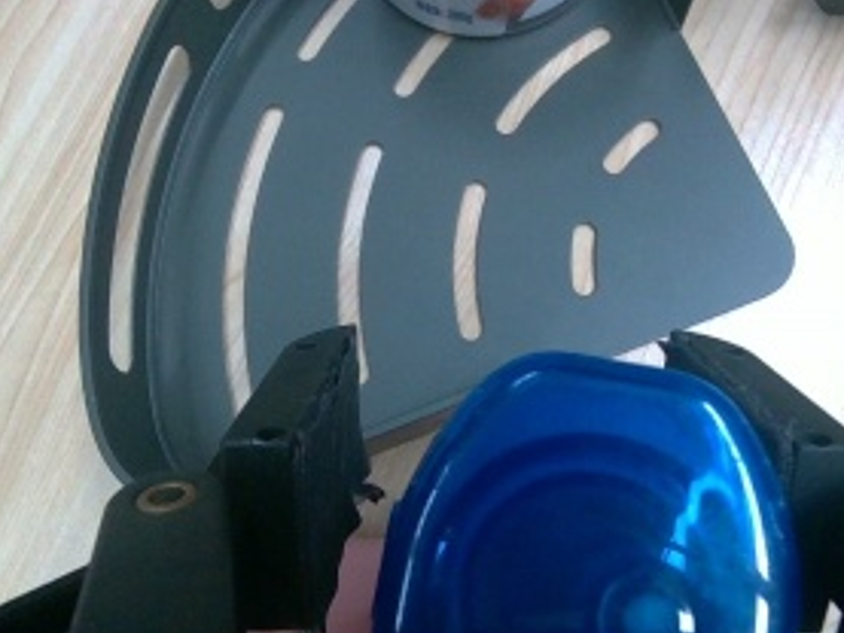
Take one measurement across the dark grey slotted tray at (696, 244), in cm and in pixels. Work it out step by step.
Actual size ~ 21.6 cm
Edge pixels: (86, 248), (735, 138)
Size in the image = sqrt((735 - 86)**2 + (248 - 138)**2) = 658 px
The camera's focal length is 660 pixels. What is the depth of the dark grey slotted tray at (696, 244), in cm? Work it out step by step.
Distance = focal length * actual size / size in the image = 660 * 21.6 / 658 = 21.7 cm
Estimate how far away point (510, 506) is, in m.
0.074
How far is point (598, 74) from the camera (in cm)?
23.8
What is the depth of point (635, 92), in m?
0.236
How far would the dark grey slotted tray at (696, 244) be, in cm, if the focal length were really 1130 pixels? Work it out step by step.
Distance = focal length * actual size / size in the image = 1130 * 21.6 / 658 = 37.1 cm
